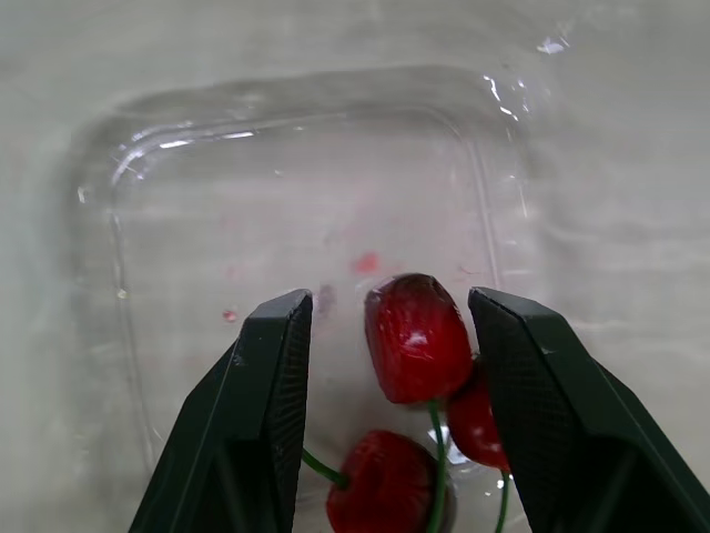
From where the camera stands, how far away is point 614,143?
0.409 ft

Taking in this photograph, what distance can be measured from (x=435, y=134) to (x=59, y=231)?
101mm

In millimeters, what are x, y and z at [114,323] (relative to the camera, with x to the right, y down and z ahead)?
(-60, 14, 108)

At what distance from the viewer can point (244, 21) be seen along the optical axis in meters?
0.11

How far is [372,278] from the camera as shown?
0.382 ft

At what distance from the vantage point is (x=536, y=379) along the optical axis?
0.233 feet

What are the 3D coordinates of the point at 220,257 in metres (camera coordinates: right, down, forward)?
(-0.035, -0.003, 0.113)

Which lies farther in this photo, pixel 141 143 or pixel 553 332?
pixel 141 143

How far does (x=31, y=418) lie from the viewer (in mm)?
104

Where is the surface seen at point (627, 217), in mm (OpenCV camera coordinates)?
(79, -15, 124)

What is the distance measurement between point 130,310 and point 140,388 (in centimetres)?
2.0

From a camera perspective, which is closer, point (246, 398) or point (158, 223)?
point (246, 398)

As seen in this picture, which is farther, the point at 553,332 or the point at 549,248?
the point at 549,248

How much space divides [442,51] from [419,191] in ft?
0.13

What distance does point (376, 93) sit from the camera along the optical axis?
118 millimetres

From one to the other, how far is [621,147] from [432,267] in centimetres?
6.7

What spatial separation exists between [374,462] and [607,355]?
2.91 inches

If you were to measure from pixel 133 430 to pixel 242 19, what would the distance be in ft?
0.36

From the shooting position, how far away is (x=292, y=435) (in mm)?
86

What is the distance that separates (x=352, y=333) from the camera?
11.4 centimetres

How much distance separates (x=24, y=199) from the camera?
0.350ft
